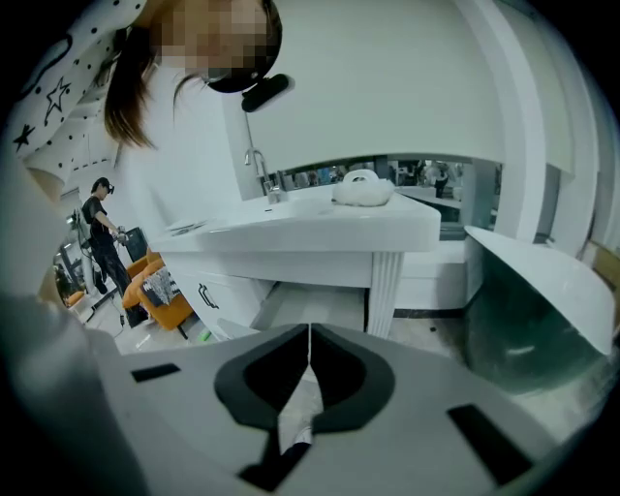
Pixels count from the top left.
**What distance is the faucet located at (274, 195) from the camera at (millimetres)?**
Its depth is about 651 mm.

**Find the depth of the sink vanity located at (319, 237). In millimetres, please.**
About 189 mm from the camera.

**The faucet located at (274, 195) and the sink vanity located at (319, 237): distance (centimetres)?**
Best guess: 55.2 cm.

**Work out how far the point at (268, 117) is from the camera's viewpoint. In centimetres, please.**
Approximately 67.8 cm.

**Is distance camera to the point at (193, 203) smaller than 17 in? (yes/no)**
No.

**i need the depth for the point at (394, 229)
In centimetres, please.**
Estimated at 15.3 cm.

